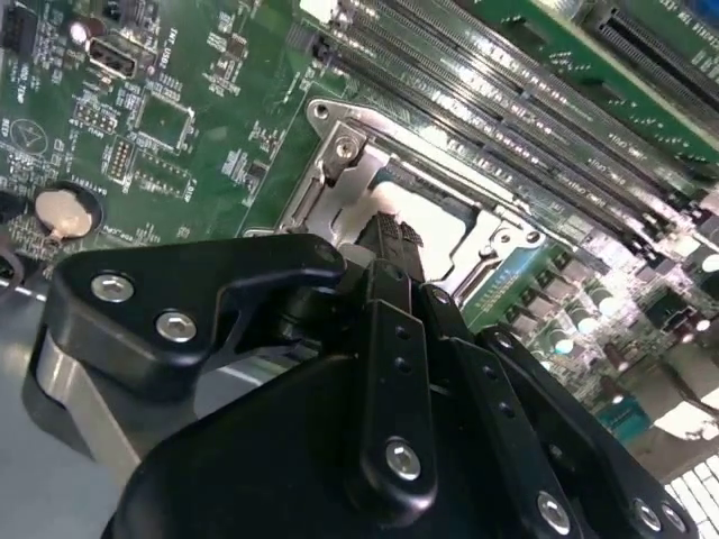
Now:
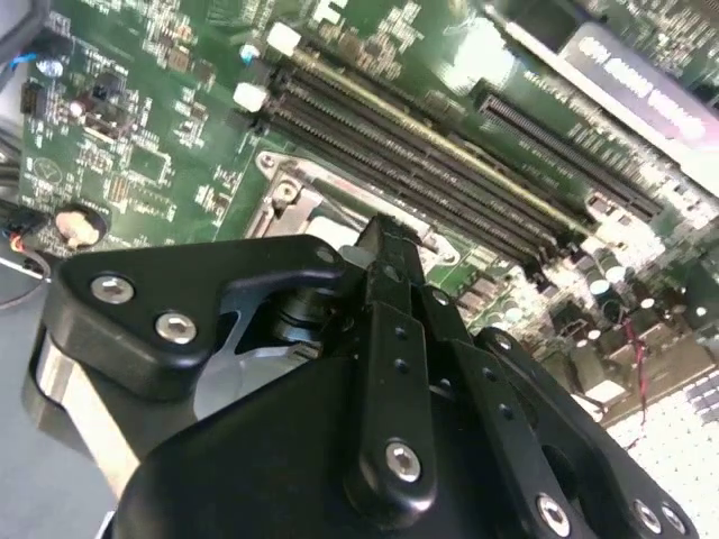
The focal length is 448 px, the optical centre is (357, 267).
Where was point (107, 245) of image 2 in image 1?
[100, 239]
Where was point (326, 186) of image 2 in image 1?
[392, 144]
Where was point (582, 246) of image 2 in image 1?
[702, 206]
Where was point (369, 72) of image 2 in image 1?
out of view
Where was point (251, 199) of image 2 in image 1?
[294, 166]
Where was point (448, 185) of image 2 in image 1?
[542, 137]
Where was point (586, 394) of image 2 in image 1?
[702, 401]
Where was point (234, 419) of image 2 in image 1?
on the gripper
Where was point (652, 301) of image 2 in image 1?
out of view
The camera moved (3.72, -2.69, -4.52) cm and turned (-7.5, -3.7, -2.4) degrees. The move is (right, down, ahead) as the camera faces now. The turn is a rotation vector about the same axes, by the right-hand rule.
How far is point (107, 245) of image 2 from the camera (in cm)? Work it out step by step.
In image 1: (100, 239)
Lens distortion: small
Corrected for the turn = (100, 239) rotated by (7.5, 3.7, 2.4) degrees = (136, 171)
Shift in y = 171 − 245 = -74 px
Pixels from centre = 171 − 267 = -96 px
Depth = (focal length × move down − pixels from centre × move ahead) / shift = (448 × (-2.69) − (-96) × (-4.52)) / (-74) = (-1205.12 − 433.92) / (-74) = -1639.04 / (-74) = 22.1 cm
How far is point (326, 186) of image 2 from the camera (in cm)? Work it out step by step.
In image 1: (392, 144)
Lens distortion: small
Corrected for the turn = (392, 144) rotated by (7.5, 3.7, 2.4) degrees = (430, 79)
Shift in y = 79 − 186 = -107 px
Pixels from centre = 79 − 267 = -188 px
Depth = (focal length × move down − pixels from centre × move ahead) / shift = (448 × (-2.69) − (-188) × (-4.52)) / (-107) = (-1205.12 − 849.76) / (-107) = -2054.88 / (-107) = 19.2 cm
